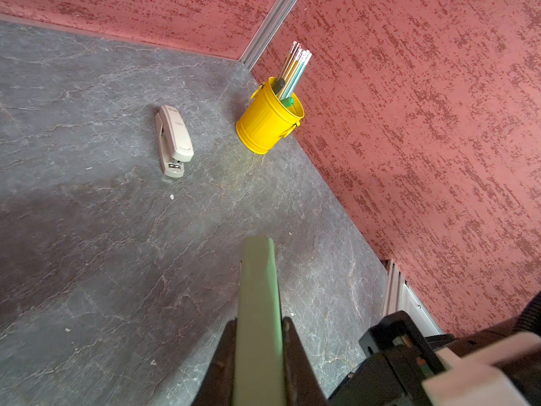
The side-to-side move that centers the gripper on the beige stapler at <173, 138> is 4.5 inches left.
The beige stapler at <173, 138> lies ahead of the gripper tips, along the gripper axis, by 9.9 inches.
